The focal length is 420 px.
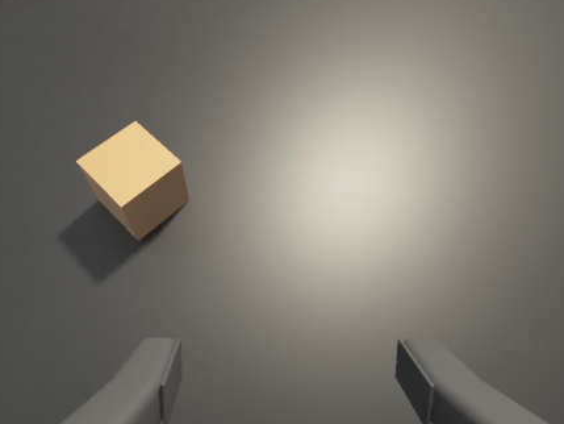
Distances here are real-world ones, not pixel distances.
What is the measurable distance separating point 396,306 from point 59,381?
0.526 ft

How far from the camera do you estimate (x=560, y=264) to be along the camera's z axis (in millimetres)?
229

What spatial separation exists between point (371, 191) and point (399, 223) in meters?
0.023

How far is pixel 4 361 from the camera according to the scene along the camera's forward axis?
0.585 ft

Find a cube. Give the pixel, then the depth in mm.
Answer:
[136, 179], 190 mm

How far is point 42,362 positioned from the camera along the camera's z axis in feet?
0.590

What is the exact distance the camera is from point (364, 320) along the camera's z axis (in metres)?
0.204

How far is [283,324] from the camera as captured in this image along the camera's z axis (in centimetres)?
19.9

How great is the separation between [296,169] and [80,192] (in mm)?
123

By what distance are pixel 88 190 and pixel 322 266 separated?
13.5 centimetres

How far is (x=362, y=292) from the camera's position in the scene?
8.30 inches

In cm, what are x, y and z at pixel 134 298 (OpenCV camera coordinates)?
(-7.2, 4.2, 19.8)

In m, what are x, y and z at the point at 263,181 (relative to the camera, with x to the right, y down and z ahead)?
(-0.011, -0.017, 0.238)

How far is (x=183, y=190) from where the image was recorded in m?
0.216

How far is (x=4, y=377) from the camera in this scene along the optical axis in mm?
175
